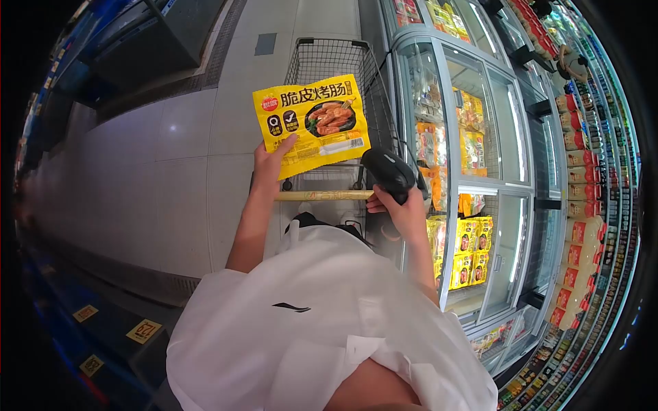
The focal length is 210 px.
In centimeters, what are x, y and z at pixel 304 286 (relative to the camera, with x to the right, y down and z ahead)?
(-4.2, 11.5, 27.2)

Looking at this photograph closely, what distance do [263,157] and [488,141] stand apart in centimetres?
147.6

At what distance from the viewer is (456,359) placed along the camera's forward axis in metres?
0.173

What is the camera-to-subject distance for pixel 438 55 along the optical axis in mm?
701

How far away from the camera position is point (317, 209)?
1535 mm

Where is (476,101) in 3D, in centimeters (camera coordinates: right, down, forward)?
(99.0, -71.7, 109.9)

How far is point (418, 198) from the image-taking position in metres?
0.329

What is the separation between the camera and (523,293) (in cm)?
81.9

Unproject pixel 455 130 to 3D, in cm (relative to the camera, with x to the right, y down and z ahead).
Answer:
(50.1, -30.5, 73.6)

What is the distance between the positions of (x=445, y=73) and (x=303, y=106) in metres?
0.764

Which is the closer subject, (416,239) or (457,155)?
(416,239)

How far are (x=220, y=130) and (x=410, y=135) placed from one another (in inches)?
56.26

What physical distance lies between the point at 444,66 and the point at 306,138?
81.2 centimetres

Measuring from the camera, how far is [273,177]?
366 mm

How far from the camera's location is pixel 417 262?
12.98 inches

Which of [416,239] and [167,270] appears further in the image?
[167,270]

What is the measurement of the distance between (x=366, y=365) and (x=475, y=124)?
4.859 feet

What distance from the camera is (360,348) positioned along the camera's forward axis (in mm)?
161

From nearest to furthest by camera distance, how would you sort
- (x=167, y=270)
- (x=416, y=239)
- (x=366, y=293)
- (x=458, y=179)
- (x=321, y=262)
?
(x=366, y=293) → (x=416, y=239) → (x=321, y=262) → (x=458, y=179) → (x=167, y=270)

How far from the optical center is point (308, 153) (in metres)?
0.389

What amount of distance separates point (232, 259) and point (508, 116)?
4.863 feet

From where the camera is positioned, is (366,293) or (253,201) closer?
(366,293)

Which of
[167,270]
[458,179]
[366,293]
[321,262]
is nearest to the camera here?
[366,293]
